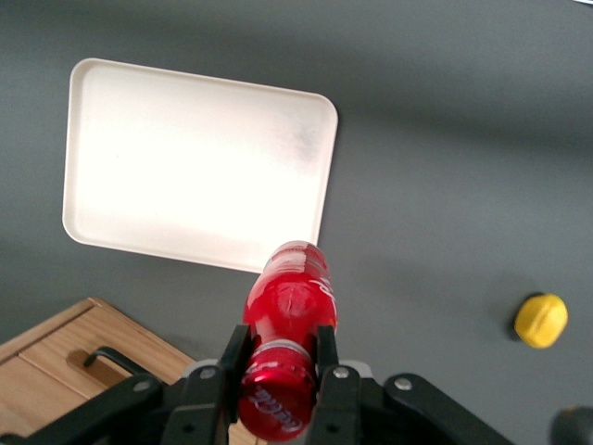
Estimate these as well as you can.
Give a pixel on the coke bottle, and its distance along the optical axis in centimeters.
(289, 320), 15.3 centimetres
